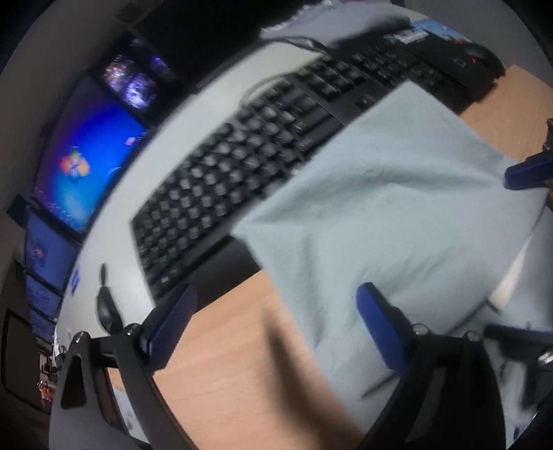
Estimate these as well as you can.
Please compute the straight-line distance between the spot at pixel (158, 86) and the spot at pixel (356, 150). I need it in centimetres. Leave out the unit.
48.3

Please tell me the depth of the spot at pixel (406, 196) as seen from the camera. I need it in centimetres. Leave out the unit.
12.2

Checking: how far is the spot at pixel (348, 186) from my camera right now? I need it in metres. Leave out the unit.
0.138

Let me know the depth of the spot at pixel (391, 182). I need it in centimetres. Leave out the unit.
12.8

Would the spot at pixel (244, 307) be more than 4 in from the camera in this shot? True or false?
true

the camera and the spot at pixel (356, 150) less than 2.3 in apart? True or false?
false

